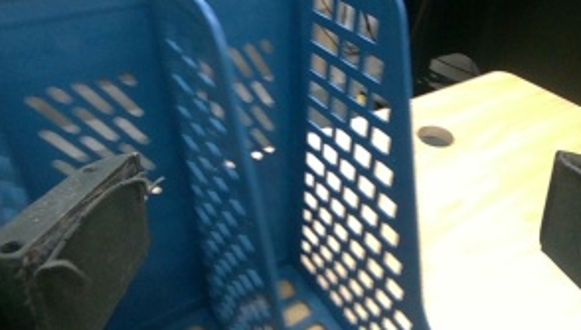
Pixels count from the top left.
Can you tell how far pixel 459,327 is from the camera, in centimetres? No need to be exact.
I'd estimate 35 centimetres.

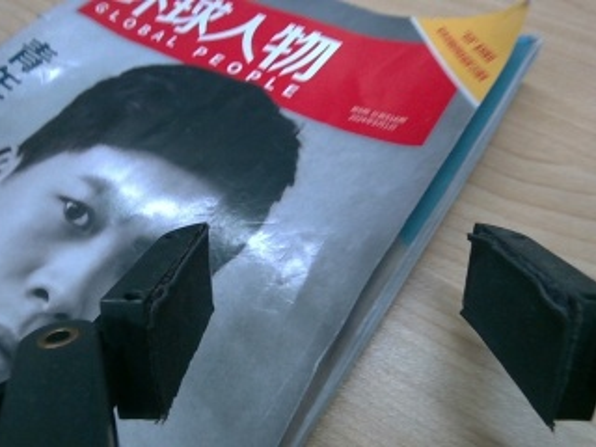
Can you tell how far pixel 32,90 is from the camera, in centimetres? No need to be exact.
I'd estimate 17 centimetres.

